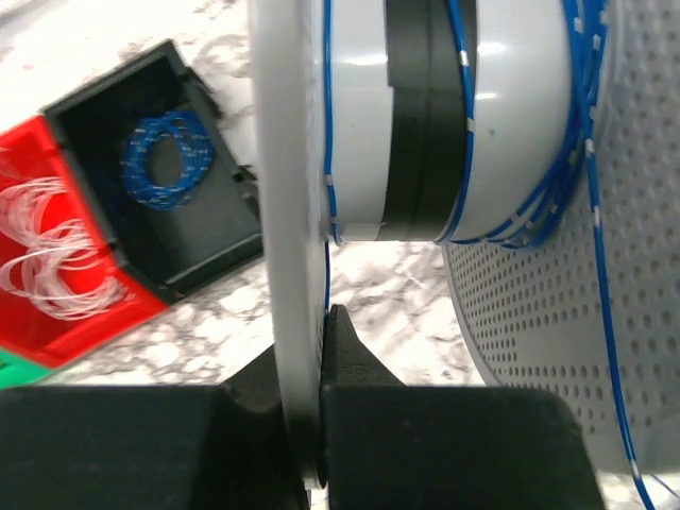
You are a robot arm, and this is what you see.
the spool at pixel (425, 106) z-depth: 0.085 m
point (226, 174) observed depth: 0.392 m
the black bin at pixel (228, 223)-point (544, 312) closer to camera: Point (544, 312)
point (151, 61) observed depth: 0.321 m
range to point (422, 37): 0.084 m
